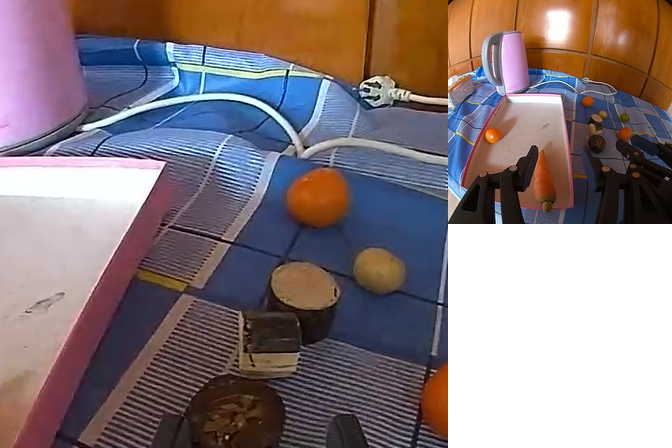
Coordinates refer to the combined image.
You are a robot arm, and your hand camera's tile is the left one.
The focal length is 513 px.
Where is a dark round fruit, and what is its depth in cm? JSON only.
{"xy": [236, 423], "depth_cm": 19.4}
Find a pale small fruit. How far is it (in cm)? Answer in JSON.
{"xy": [380, 269], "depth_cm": 27.8}
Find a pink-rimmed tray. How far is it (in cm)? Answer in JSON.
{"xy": [95, 294], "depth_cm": 22.7}
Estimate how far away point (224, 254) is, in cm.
30.6
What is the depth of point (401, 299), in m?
0.284
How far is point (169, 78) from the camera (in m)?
0.516
